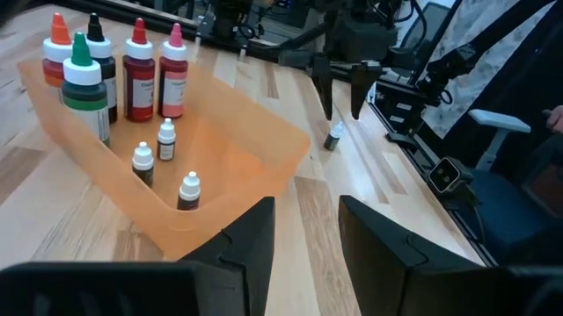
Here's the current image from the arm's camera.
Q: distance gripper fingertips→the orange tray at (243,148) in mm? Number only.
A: 294
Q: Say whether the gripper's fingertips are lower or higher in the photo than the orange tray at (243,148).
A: lower
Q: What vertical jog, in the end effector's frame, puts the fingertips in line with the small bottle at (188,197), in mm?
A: 62 down
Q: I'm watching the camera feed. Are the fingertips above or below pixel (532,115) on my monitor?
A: below
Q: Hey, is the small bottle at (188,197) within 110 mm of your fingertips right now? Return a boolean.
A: false
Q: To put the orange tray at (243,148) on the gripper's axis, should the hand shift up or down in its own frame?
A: down
